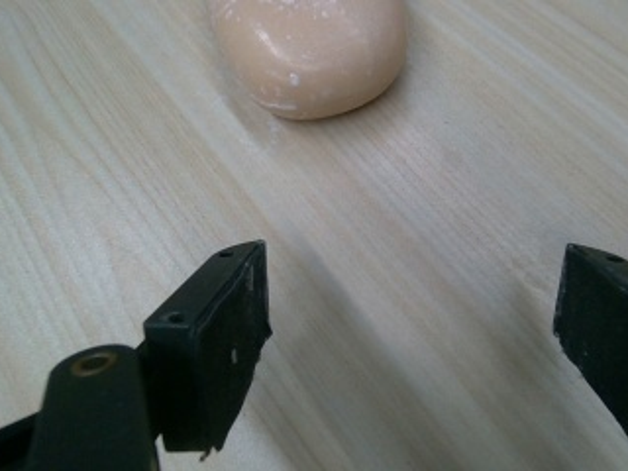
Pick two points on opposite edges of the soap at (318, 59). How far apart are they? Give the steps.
Actual span ≈ 5.3 cm
Endpoints: (226, 59), (403, 59)
Span in the image = 403 − 226 = 177 px
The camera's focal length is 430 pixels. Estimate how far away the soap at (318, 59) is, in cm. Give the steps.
Distance = focal length × actual span / span in the image = 430 × 5.3 / 177 = 12.9 cm
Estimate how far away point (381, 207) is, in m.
0.126
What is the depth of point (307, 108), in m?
0.124
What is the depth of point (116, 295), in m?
0.121
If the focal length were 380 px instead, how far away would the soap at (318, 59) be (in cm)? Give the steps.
Distance = focal length × actual span / span in the image = 380 × 5.3 / 177 = 11.4 cm
